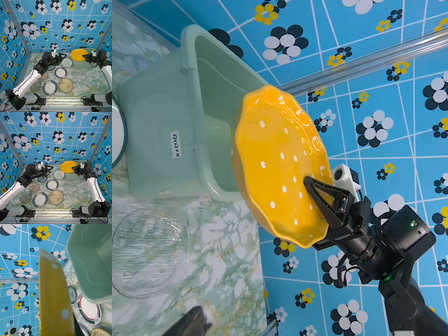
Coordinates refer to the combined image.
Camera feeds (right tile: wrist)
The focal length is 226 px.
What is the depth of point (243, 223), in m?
0.69
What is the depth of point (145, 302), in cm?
39.1
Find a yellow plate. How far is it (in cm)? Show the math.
Pixel: (275, 157)
Edge pixels: (246, 95), (317, 241)
Apparent span = √((317 − 246)² + (241 − 95)²) = 162 px
Actual span ≈ 19.2 cm
Distance = focal length × actual span / apparent span = 226 × 19.2 / 162 = 26.8 cm
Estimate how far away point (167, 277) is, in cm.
43.3
